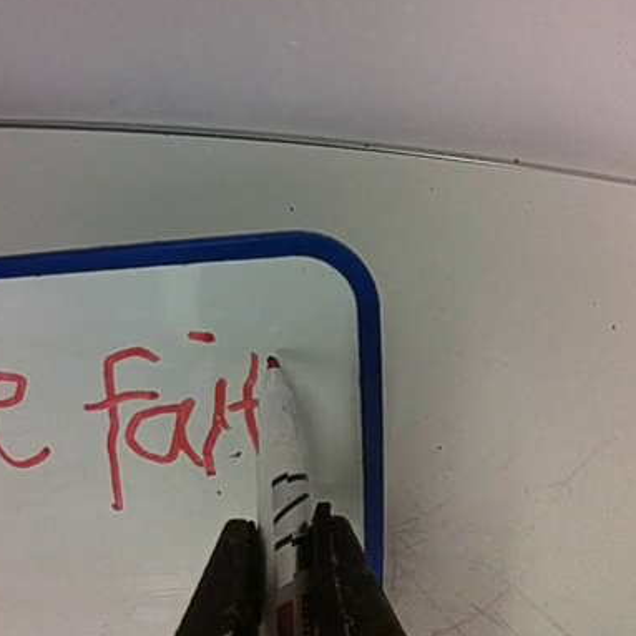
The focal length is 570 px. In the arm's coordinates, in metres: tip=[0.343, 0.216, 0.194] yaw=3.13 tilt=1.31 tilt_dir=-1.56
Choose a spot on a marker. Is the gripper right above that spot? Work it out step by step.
Marker: pixel (286, 507)
Going straight down, the gripper lands at: (295, 544)
Gap right in the image ≈ 0.000 m
Gap up in the image ≈ 0.003 m
Image right, in the arm's axes = (cos(yaw), sin(yaw)) = (cos(3.13), sin(3.13)) = (-1.000, 0.012)
Image up, in the arm's axes = (-sin(yaw), cos(yaw)) = (-0.012, -1.000)
Move = gap right × image right + gap up × image up = 0.000 × (-1.000, 0.012) + 0.003 × (-0.012, -1.000) = (0.000, -0.003) m
Target = tip + move = (0.343, 0.216) + (0.000, -0.003) = (0.343, 0.213) m
Distance to move = √(0.000² + (-0.003)²) = 0.003 m
Lined up (within 0.02 m)? 0.003 < 0.02, so yes
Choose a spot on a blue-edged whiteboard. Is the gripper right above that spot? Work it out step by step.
Blue-edged whiteboard: pixel (32, 495)
Going straight down, the gripper lands at: (295, 544)
Gap right in the image ≈ -0.088 m
Gap up in the image ≈ 0.035 m
Image right, in the arm's axes = (cos(yaw), sin(yaw)) = (cos(3.13), sin(3.13)) = (-1.000, 0.012)
Image up, in the arm's axes = (-sin(yaw), cos(yaw)) = (-0.012, -1.000)
Move = gap right × image right + gap up × image up = -0.088 × (-1.000, 0.012) + 0.035 × (-0.012, -1.000) = (0.088, -0.036) m
Target = tip + move = (0.343, 0.216) + (0.088, -0.036) = (0.431, 0.180) m
Distance to move = √(0.088² + (-0.036)²) = 0.095 m
Lined up (within 0.02 m)? 0.095 ≥ 0.02, so no
